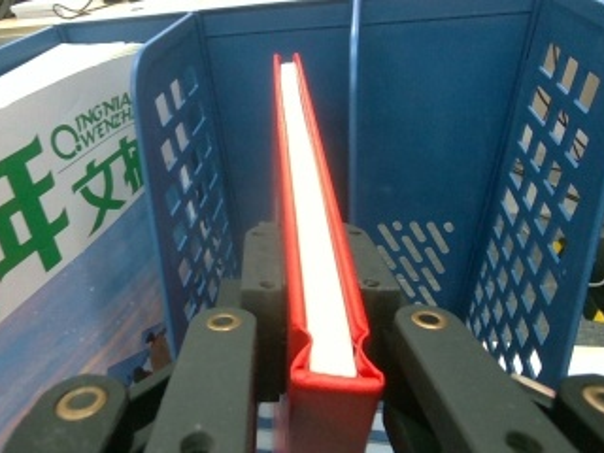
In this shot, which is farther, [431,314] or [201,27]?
[201,27]

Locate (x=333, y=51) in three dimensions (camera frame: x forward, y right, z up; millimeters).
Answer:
(217, 16, 91)

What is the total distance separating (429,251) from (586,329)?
3.728 ft

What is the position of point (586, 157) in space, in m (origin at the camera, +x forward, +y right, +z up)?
(0.157, 0.102, 0.025)

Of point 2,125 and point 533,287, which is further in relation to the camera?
point 533,287

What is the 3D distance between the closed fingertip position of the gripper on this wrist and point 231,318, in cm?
4.4

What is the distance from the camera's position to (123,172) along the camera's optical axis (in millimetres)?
213

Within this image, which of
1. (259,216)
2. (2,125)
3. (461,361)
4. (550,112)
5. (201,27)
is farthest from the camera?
(259,216)

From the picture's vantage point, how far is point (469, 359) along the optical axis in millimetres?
64

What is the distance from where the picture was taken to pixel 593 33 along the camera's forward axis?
154mm

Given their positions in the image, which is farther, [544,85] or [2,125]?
[544,85]

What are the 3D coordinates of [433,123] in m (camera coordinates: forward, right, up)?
(0.236, 0.073, 0.058)

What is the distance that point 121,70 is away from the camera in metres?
0.201

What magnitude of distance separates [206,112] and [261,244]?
15.0 centimetres

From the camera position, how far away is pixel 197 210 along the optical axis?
215mm

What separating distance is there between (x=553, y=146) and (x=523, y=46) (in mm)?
59

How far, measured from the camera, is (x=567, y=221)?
16.9cm

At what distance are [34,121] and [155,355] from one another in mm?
157

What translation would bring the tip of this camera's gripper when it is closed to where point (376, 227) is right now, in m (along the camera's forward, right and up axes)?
(0.173, 0.051, 0.006)

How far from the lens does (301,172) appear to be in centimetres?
11.6

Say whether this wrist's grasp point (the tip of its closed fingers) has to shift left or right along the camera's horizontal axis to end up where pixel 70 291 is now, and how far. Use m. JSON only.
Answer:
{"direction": "left", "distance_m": 0.110}

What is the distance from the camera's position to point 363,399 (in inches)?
2.52

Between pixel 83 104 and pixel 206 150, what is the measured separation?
67 millimetres

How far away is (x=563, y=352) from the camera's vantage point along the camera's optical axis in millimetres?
169

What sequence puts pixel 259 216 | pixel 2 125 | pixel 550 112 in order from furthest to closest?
pixel 259 216
pixel 550 112
pixel 2 125

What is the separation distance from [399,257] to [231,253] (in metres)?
0.120

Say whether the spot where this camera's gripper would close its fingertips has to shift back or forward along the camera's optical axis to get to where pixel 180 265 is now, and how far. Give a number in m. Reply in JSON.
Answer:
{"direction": "forward", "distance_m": 0.079}
